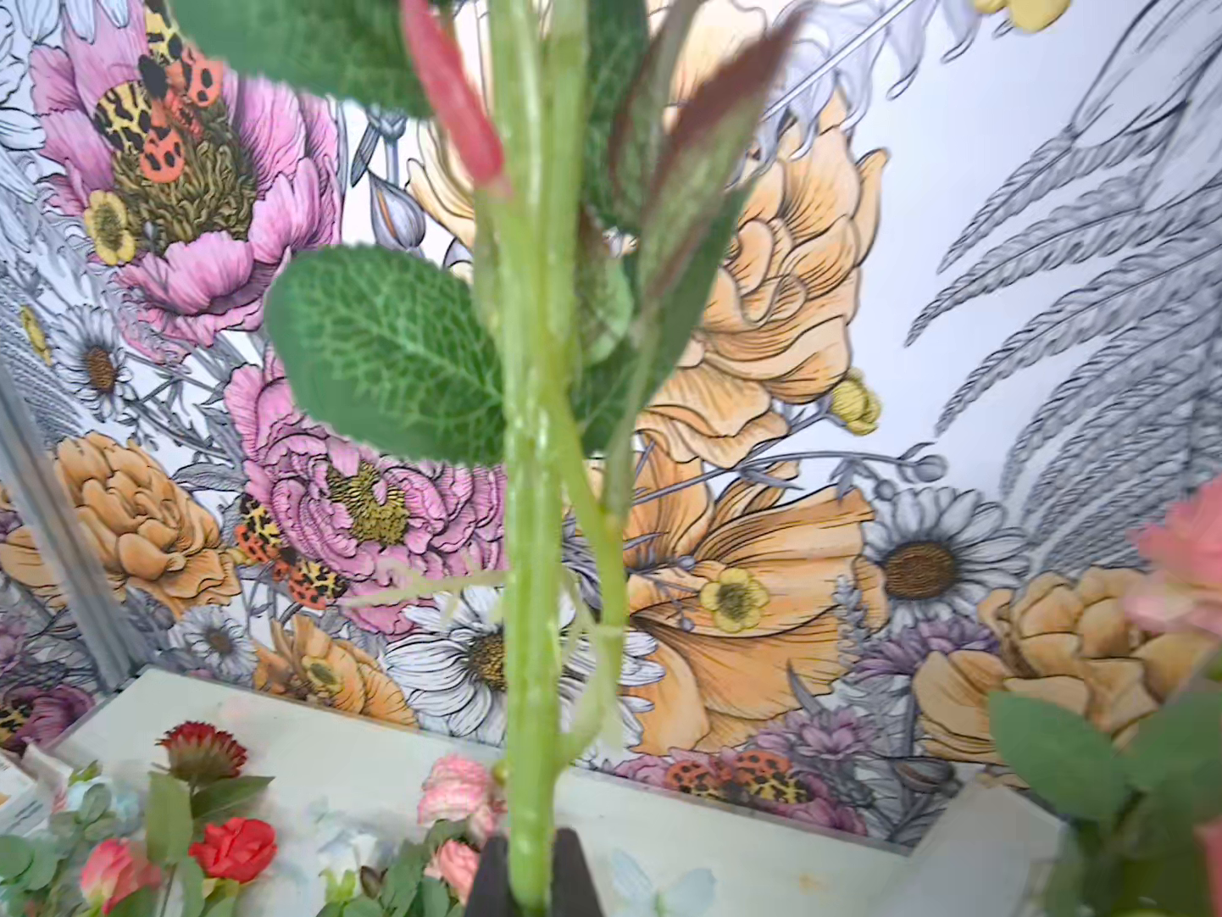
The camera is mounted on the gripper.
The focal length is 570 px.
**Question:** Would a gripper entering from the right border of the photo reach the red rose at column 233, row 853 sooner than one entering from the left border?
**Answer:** No.

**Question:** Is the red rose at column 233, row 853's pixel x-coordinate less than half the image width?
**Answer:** Yes.

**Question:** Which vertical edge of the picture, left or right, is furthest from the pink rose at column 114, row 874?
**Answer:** Right.

